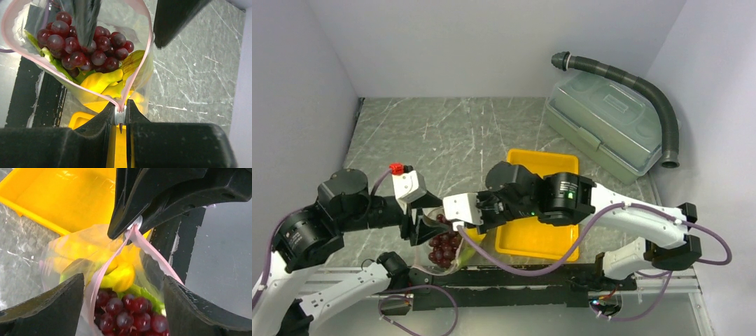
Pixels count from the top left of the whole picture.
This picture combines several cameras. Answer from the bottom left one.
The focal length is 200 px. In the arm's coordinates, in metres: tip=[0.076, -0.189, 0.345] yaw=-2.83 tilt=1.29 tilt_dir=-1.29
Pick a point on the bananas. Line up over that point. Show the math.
Bananas: pixel (118, 276)
Spot straight below the gripper: (116, 302)
Error right in the image ~ 0.002 m
Error up in the image ~ 0.033 m
Image right, in the arm's axes = (cos(yaw), sin(yaw)) = (cos(-2.83), sin(-2.83)) = (-0.952, -0.307)
Image up, in the arm's axes = (-sin(yaw), cos(yaw)) = (0.307, -0.952)
Move = error right * image right + error up * image up = 0.002 * (-0.952, -0.307) + 0.033 * (0.307, -0.952) = (0.008, -0.032) m
New position = tip + move = (0.076, -0.189) + (0.008, -0.032) = (0.084, -0.221) m
Distance to move = sqrt(0.008**2 + (-0.032)**2) = 0.033 m
Lined up already (within 0.02 m)? 0.033 >= 0.02, so no
